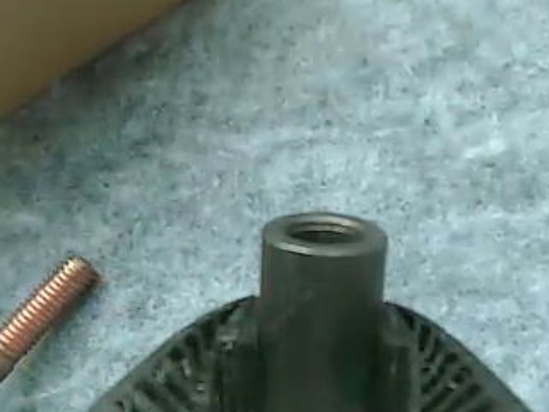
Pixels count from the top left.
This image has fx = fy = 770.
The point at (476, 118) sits 0.173 meters from the camera.
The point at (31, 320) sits 0.196 meters from the camera.
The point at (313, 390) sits 0.113 meters from the camera.
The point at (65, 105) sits 0.214 meters from the camera.
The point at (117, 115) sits 0.208 meters from the camera.
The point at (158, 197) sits 0.200 meters from the camera.
